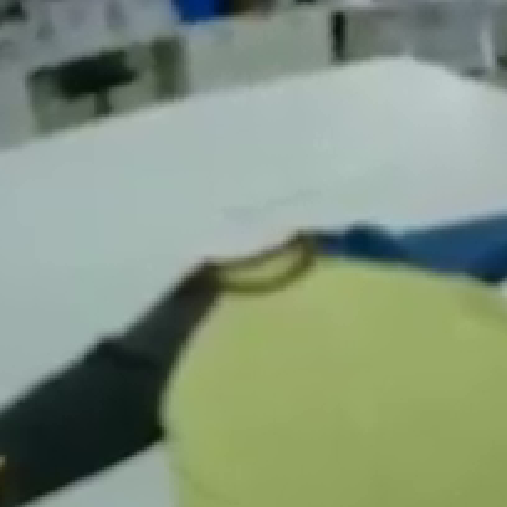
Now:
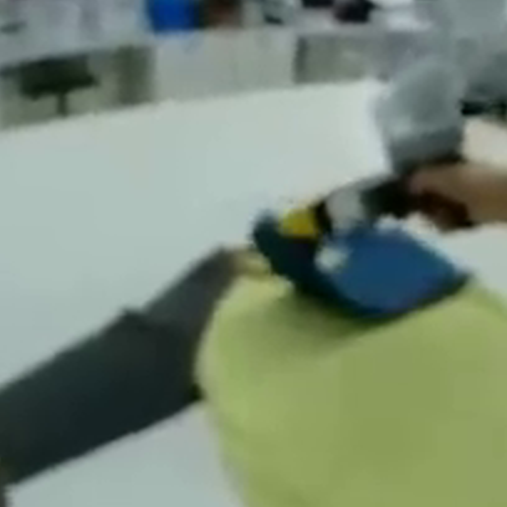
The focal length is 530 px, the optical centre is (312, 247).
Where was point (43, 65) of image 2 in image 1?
[73, 68]
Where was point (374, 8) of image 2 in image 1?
out of view
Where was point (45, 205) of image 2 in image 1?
[48, 222]
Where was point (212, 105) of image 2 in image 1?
[230, 98]
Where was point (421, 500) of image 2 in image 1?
out of view
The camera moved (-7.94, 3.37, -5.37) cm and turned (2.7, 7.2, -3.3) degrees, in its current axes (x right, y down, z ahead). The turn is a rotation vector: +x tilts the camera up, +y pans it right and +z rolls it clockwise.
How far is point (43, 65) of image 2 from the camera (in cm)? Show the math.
In image 1: (73, 68)
Lens distortion: too large to triangulate
Depth ≈ 293.9 cm
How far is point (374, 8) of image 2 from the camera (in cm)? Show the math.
In image 1: out of view, so can't triangulate
Depth ≈ 330.5 cm
